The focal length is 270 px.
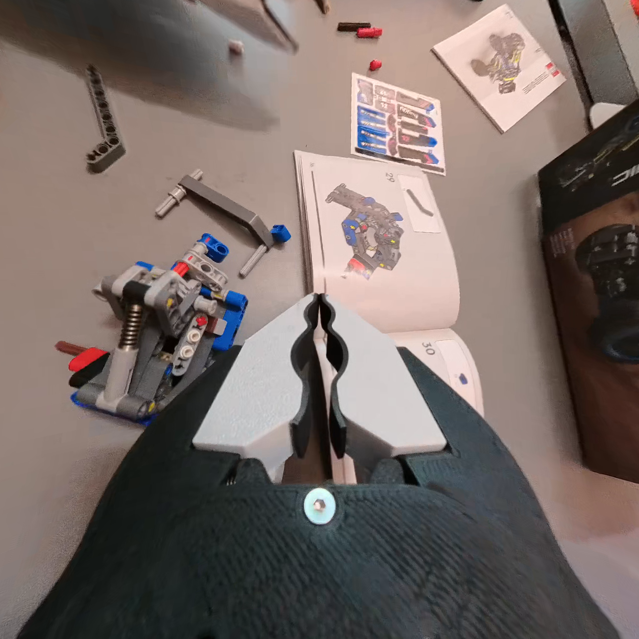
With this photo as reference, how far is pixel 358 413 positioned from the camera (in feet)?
0.234

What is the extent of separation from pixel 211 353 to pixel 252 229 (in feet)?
0.248

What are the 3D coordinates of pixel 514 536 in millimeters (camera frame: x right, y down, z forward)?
(36, 40, 49)

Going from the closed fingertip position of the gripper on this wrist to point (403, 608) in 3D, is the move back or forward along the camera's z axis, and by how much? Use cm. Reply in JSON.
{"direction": "back", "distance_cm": 11.4}

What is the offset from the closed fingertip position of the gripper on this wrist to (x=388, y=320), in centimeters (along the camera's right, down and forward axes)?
(4.5, 1.5, 2.4)

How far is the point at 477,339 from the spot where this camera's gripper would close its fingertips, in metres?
0.132

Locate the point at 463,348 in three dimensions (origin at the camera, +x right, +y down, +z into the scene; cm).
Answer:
(9.9, 2.0, 18.4)

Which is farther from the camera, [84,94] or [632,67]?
[632,67]

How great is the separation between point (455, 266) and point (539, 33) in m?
0.338

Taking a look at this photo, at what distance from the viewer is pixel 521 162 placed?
25.3 cm

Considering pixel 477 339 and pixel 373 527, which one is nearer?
pixel 373 527

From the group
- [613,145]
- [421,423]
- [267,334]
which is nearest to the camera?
[421,423]

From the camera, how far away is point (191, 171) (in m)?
0.171

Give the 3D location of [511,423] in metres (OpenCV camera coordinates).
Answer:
(0.139, 0.075, 0.194)

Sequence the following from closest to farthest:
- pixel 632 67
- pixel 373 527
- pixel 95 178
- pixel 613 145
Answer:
pixel 373 527, pixel 95 178, pixel 613 145, pixel 632 67

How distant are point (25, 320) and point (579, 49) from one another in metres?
0.587

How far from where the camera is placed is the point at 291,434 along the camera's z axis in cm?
7.1

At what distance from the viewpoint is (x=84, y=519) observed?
4.94 inches

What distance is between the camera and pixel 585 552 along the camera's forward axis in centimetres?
18.8

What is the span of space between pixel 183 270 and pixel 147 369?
0.152ft

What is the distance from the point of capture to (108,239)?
151 mm

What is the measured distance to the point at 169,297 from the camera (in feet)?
0.328

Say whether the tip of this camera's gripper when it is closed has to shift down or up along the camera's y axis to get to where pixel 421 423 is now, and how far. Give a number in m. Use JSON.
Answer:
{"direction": "down", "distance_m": 0.041}

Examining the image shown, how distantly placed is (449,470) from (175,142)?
221mm

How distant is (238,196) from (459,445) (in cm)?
18.0

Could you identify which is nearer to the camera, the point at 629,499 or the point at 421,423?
the point at 421,423

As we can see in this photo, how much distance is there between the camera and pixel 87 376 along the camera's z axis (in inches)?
4.73
